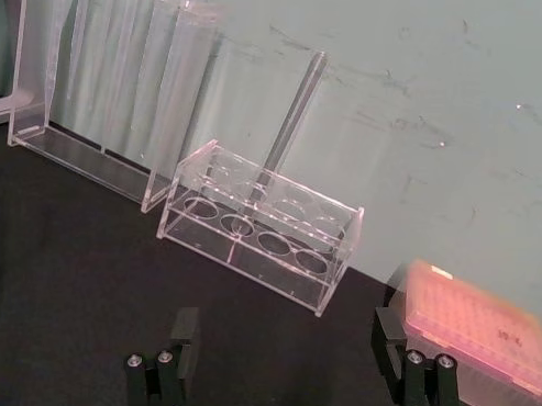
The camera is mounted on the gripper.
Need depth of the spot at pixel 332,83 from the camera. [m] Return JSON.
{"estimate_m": 0.372}

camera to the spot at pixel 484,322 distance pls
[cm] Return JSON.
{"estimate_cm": 34.6}

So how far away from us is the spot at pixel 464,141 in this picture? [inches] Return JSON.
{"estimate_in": 14.2}

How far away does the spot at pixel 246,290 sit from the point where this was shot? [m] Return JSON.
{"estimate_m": 0.356}

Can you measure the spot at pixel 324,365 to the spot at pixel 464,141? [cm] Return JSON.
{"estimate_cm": 21.4}

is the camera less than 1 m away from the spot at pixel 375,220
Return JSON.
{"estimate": true}

